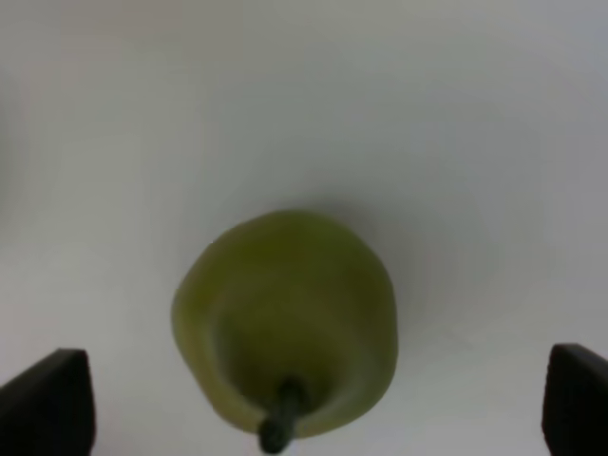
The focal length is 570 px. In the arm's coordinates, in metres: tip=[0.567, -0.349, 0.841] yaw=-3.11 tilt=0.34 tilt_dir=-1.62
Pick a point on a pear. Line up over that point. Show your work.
Pear: pixel (286, 327)
Spot straight below the gripper: (320, 360)
Gap right in the image: about -0.008 m
Gap up in the image: about 0.006 m
Image right, in the arm's axes = (cos(yaw), sin(yaw)) = (cos(-3.11), sin(-3.11)) = (-1.000, -0.032)
Image up, in the arm's axes = (-sin(yaw), cos(yaw)) = (0.032, -1.000)
Move = gap right * image right + gap up * image up = -0.008 * (-1.000, -0.032) + 0.006 * (0.032, -1.000) = (0.008, -0.006) m
Target = tip + move = (0.567, -0.349) + (0.008, -0.006) = (0.575, -0.355) m
Length of the move = sqrt(0.008^2 + (-0.006)^2) = 0.010 m
Already lined up (within 0.02 m)? 0.010 < 0.02, so yes
